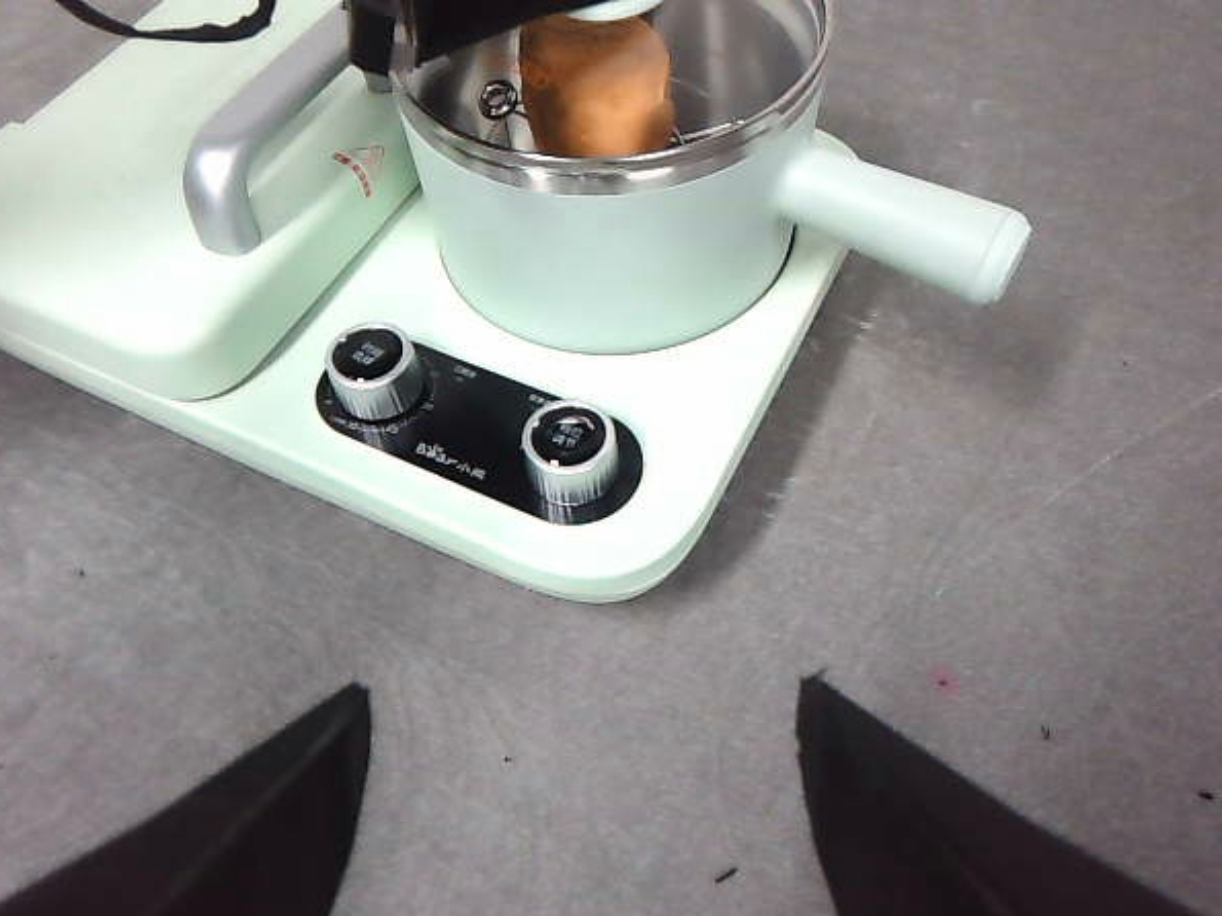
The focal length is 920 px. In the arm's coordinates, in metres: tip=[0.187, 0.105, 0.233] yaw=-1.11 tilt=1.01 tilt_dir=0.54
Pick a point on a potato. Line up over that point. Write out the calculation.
Potato: at (598, 81)
Going straight down, the gripper lands: below the image
Offset right in the image: about -0.004 m
Offset up in the image: about 0.258 m
Image right, in the arm's axes = (cos(yaw), sin(yaw)) = (cos(-1.11), sin(-1.11)) = (0.445, -0.896)
Image up, in the arm's axes = (-sin(yaw), cos(yaw)) = (0.896, 0.445)
Move = offset right * image right + offset up * image up = -0.004 * (0.445, -0.896) + 0.258 * (0.896, 0.445) = (0.229, 0.118) m
Goal = tip + move = (0.187, 0.105) + (0.229, 0.118) = (0.416, 0.223) m
Length of the move = sqrt(0.229^2 + 0.118^2) = 0.258 m
Lined up already (within 0.02 m)? 0.258 >= 0.02, so no
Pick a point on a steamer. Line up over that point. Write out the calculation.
Steamer: at (615, 249)
Going straight down, the gripper lands: below the image
Offset right in the image: about -0.001 m
Offset up in the image: about 0.208 m
Image right, in the arm's axes = (cos(yaw), sin(yaw)) = (cos(-1.11), sin(-1.11)) = (0.445, -0.896)
Image up, in the arm's axes = (-sin(yaw), cos(yaw)) = (0.896, 0.445)
Move = offset right * image right + offset up * image up = -0.001 * (0.445, -0.896) + 0.208 * (0.896, 0.445) = (0.186, 0.093) m
Goal = tip + move = (0.187, 0.105) + (0.186, 0.093) = (0.373, 0.198) m
Length of the move = sqrt(0.186^2 + 0.093^2) = 0.208 m
Lined up already (within 0.02 m)? 0.208 >= 0.02, so no
